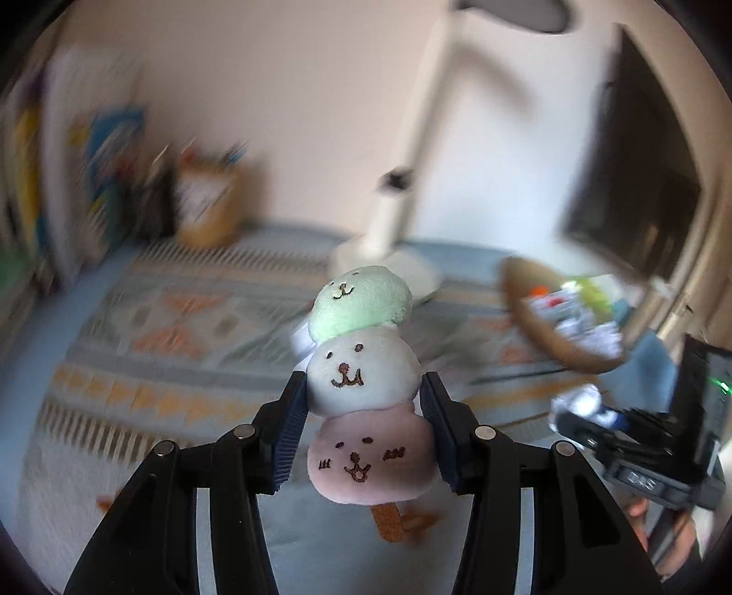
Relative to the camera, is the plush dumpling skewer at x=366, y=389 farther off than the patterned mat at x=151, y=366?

No.

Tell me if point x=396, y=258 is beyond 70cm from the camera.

No.

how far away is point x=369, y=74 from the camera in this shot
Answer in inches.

12.2in from the camera.

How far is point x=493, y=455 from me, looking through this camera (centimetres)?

Its depth is about 6.3cm.

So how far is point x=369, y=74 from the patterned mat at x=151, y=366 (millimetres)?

Approximately 452mm.

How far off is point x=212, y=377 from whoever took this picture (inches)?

Close to 7.9in.

